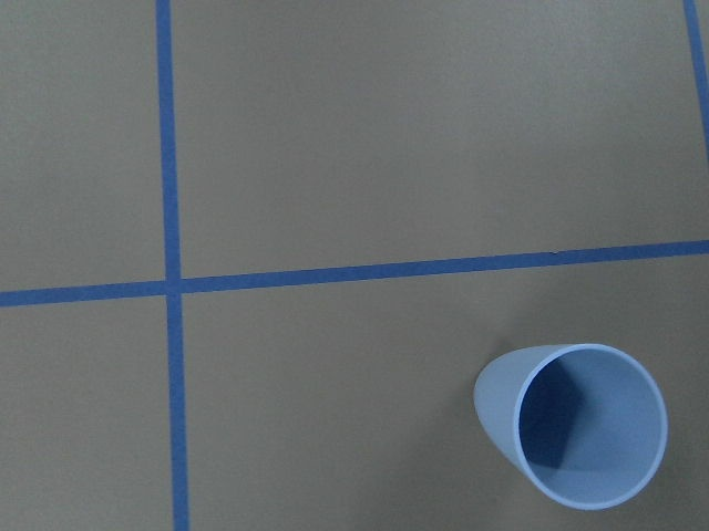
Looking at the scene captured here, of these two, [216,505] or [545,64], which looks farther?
[545,64]

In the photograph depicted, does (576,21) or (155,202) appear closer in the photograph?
(155,202)

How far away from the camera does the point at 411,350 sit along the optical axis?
1.165 ft

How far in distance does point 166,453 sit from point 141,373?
5.4 cm

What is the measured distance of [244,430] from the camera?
34.1 cm

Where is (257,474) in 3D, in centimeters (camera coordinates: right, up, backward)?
(-6.4, -13.5, -33.9)

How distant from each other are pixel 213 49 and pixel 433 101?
0.161 m

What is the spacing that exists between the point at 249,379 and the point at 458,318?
148 mm

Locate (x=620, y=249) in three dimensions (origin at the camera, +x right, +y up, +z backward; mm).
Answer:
(193, 14, -375)

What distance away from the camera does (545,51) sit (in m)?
0.384

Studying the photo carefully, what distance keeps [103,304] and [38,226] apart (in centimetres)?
6.9

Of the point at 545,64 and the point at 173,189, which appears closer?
the point at 173,189

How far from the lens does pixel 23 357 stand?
0.333m

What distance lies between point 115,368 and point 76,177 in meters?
0.131

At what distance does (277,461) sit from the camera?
34.1 centimetres

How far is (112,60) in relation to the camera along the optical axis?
0.356 m

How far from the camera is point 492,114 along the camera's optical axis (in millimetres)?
376

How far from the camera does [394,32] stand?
376mm

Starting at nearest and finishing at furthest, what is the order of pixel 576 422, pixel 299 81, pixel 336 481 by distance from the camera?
1. pixel 576 422
2. pixel 336 481
3. pixel 299 81

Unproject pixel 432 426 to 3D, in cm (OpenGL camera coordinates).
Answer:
(5.3, -10.8, -35.1)

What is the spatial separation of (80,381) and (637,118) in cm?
43.5

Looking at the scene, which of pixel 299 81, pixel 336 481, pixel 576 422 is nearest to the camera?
pixel 576 422

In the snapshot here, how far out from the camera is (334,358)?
1.148ft
